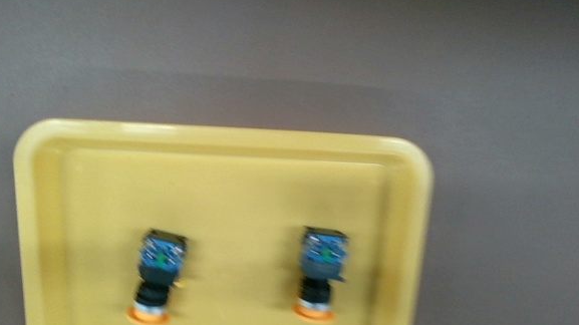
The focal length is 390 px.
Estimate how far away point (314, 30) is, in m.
0.320
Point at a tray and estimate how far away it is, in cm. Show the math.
Pixel: (58, 171)
Edges: (21, 266), (417, 287)
Size in pixels = √((417 − 21)² + (287 − 266)²) = 397 px
True size ≈ 33.9 cm
Depth = focal length × true size / size in pixels = 390 × 33.9 / 397 = 33.3 cm
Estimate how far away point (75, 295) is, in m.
0.353
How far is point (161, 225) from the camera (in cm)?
34.5
